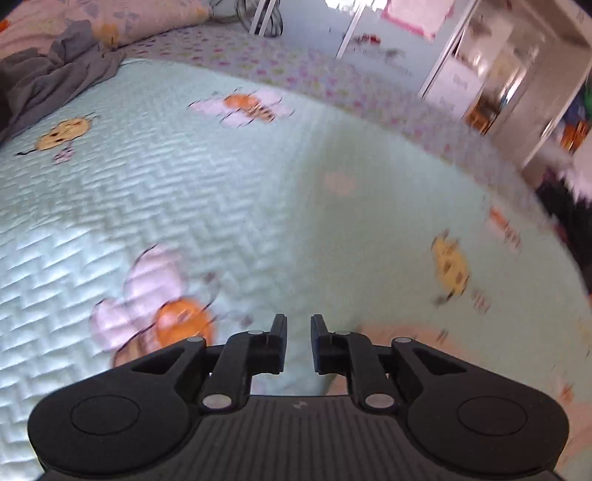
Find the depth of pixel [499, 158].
Approx. 38.6 inches

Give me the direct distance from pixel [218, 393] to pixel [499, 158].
Approx. 55.5 inches

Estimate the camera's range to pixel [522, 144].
Approx. 71.1 inches

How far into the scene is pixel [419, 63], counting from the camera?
Approx. 61.5 inches

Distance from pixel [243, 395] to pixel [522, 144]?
Approx. 116.3 inches

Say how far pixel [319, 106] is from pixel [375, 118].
Approx. 7.0 inches

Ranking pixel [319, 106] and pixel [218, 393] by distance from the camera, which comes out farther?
Pixel [319, 106]

